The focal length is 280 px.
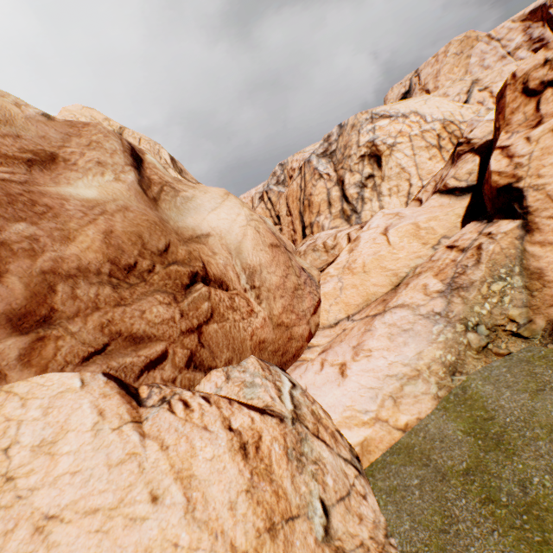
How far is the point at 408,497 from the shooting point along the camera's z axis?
19.4 feet

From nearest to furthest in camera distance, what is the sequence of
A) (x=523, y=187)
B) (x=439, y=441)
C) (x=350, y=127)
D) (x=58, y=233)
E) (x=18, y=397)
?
1. (x=18, y=397)
2. (x=58, y=233)
3. (x=439, y=441)
4. (x=523, y=187)
5. (x=350, y=127)

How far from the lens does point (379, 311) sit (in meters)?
10.6

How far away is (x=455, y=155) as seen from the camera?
1431 cm

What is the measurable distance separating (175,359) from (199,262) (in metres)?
2.82

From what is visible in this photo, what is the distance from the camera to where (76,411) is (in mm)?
4934

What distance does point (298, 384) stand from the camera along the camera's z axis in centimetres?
821

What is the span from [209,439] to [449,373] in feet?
23.4

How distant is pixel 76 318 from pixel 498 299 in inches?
446

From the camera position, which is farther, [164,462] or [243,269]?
[243,269]

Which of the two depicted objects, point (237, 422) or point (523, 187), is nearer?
point (237, 422)

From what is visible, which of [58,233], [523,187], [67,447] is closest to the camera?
[67,447]

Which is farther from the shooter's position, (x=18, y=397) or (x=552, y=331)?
(x=552, y=331)

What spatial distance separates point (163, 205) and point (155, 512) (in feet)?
25.6

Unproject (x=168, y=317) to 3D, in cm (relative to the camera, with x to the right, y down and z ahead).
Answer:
(-272, 104, 699)

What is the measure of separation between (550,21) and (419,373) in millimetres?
75328

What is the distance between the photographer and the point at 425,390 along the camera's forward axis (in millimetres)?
7980

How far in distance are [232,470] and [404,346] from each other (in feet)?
20.9

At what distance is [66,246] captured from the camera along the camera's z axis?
602 centimetres

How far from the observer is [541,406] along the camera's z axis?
21.1 feet

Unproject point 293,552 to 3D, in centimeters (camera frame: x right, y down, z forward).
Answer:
(27, 437, 438)

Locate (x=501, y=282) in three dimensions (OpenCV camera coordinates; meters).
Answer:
(6.94, 0.17, 8.53)

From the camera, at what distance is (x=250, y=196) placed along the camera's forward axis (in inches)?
1970
